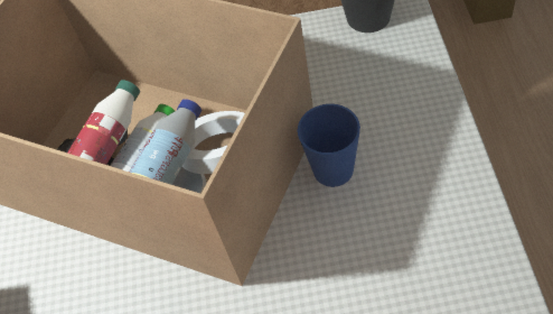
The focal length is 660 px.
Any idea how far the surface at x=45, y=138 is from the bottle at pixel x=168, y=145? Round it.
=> I'd say 27cm.
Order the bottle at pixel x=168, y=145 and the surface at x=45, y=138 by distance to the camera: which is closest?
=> Closer: the bottle at pixel x=168, y=145
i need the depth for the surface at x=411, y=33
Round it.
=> It's 105cm away.
